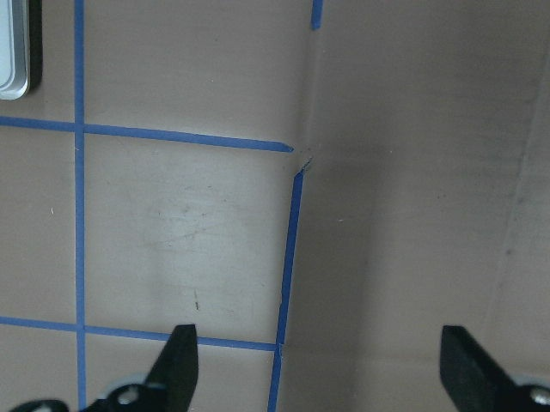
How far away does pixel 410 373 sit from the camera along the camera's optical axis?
47.7cm

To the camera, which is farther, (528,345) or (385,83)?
(528,345)

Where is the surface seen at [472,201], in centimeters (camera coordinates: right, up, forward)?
(21.2, 0.4, 43.5)

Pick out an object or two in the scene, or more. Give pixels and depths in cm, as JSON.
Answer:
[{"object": "scale", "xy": [13, 52], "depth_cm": 39.2}]

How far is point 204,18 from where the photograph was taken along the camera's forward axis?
0.399 metres

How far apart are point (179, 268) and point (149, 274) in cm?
3.6

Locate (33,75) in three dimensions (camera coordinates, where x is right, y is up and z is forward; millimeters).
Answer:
(-255, 136, 412)

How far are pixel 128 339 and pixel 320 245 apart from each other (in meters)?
0.254

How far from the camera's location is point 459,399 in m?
0.130

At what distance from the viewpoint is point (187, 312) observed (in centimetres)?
46.3

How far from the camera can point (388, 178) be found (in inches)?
16.93

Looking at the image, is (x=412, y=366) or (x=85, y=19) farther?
(x=412, y=366)

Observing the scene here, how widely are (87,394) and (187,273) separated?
20.5 centimetres

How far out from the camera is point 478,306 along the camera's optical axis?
0.459 metres

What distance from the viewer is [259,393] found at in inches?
19.01

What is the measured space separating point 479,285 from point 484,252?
3.9cm

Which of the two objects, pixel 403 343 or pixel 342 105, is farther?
pixel 403 343

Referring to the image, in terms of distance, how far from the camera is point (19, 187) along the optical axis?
43.5 centimetres
